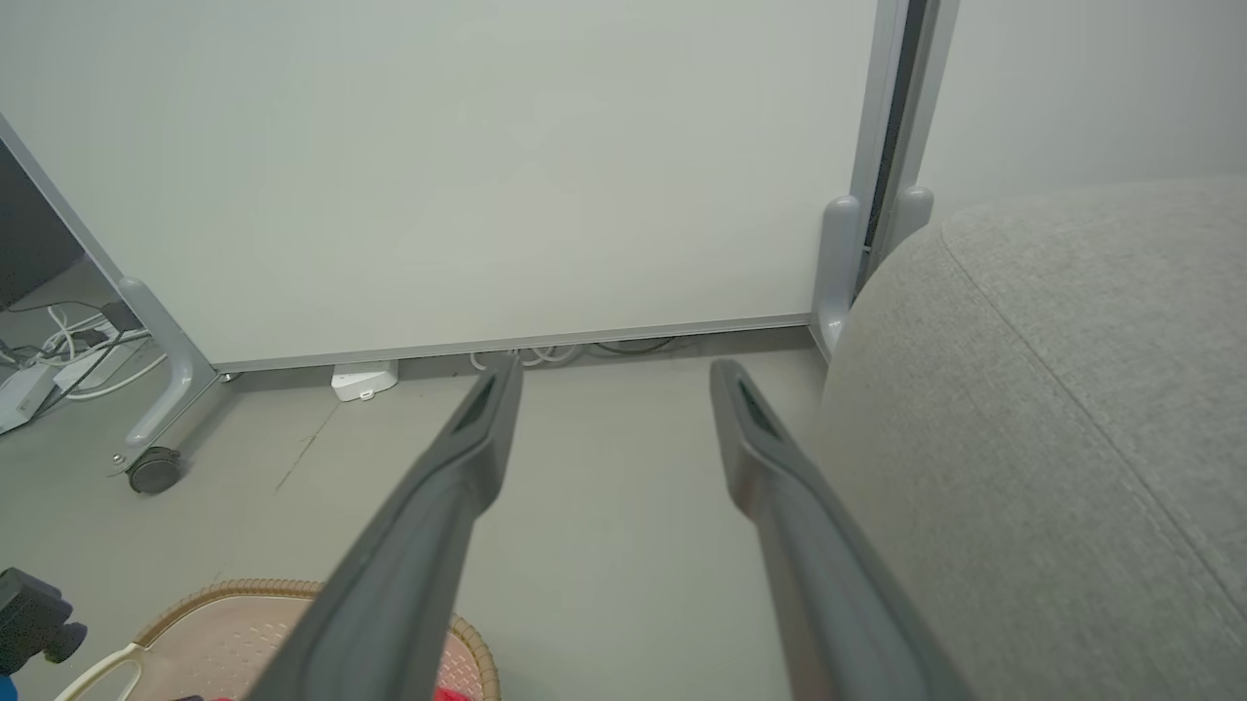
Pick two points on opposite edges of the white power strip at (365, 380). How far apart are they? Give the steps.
Physical span ≈ 10.0 cm
Endpoints: (330, 384), (397, 378)
Span in pixels = √((397 − 330)² + (384 − 378)²) = 67 px
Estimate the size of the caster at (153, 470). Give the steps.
Physical span ≈ 6.6 cm
Endpoints: (153, 446), (153, 494)
Span in pixels = 494 − 446 = 48 px
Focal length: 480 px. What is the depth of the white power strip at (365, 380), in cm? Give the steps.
Distance = focal length × physical span ÷ span in pixels = 480 × 10.0 ÷ 67 = 71.6 cm
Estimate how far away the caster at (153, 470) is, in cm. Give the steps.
Distance = focal length × physical span ÷ span in pixels = 480 × 6.6 ÷ 48 = 66.0 cm
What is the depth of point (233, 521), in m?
0.591
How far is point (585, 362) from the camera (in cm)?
75.5
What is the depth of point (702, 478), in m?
0.560
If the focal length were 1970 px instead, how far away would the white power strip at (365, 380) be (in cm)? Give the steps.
Distance = focal length × physical span ÷ span in pixels = 1970 × 10.0 ÷ 67 = 294.0 cm
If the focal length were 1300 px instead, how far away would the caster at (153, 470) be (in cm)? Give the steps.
Distance = focal length × physical span ÷ span in pixels = 1300 × 6.6 ÷ 48 = 178.8 cm
